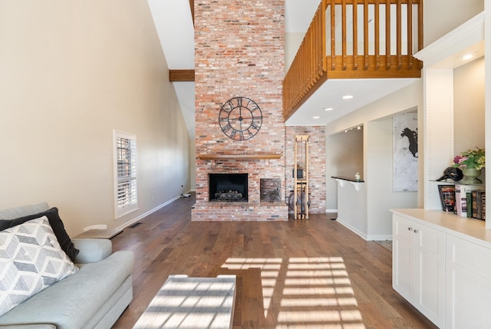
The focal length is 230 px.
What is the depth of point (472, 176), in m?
2.062
